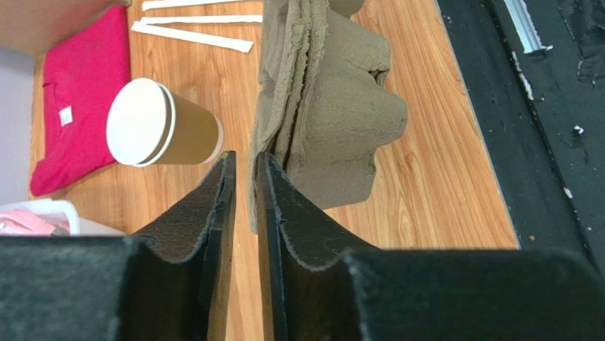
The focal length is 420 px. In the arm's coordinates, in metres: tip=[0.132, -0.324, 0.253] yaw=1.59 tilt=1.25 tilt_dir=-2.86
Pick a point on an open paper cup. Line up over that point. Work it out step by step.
Open paper cup: pixel (161, 123)
Where the gripper would land: (439, 205)
Error right in the image ≈ -0.213 m
Error up in the image ≈ 0.078 m
Image right, in the arm's axes = (cos(yaw), sin(yaw)) = (cos(1.59), sin(1.59)) = (-0.019, 1.000)
Image up, in the arm's axes = (-sin(yaw), cos(yaw)) = (-1.000, -0.019)
Move = error right * image right + error up * image up = -0.213 * (-0.019, 1.000) + 0.078 * (-1.000, -0.019) = (-0.074, -0.214) m
Goal = tip + move = (0.132, -0.324) + (-0.074, -0.214) = (0.058, -0.538) m
Distance to move = sqrt((-0.074)^2 + (-0.214)^2) = 0.226 m
Lined up before the move (within 0.02 m)? 0.226 >= 0.02, so no
